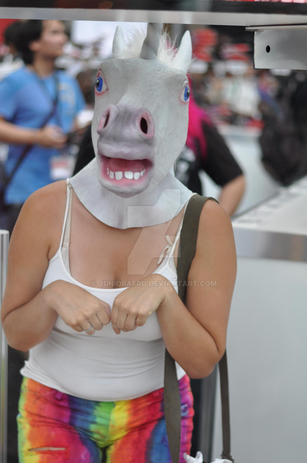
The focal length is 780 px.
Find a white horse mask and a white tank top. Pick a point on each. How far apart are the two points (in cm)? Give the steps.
White horse mask: at (138, 134), depth ≈ 143.2 cm
White tank top: at (103, 347), depth ≈ 159.1 cm
Gap in the image plane ≈ 42.2 cm
Depth gap = 159.1 − 143.2 = 15.9 cm
Total distance = √(gap in the image plane² + depth gap²) = √(42.2² + 15.9²) = 45.1 cm
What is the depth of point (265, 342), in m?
1.84
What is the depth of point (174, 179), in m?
1.57
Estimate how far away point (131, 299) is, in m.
1.48
